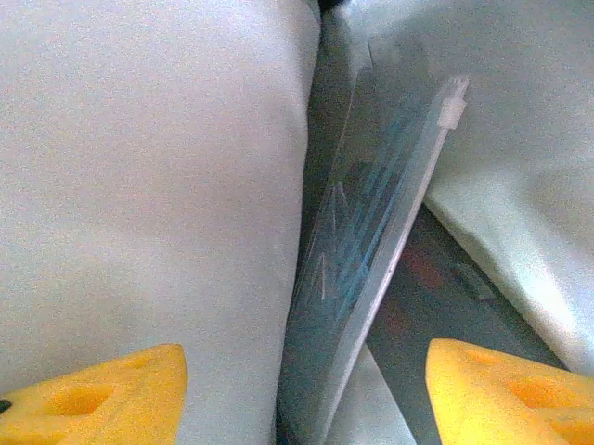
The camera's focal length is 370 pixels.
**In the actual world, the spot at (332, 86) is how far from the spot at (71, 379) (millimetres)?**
About 210 mm.

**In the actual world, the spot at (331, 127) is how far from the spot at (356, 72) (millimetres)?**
About 35 mm.

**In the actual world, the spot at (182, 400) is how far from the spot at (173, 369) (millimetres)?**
About 12 mm.

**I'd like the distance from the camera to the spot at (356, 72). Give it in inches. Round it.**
8 in from the camera.

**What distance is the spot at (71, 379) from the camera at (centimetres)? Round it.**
About 7 cm.

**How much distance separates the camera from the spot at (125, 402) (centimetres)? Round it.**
Close to 6 cm.

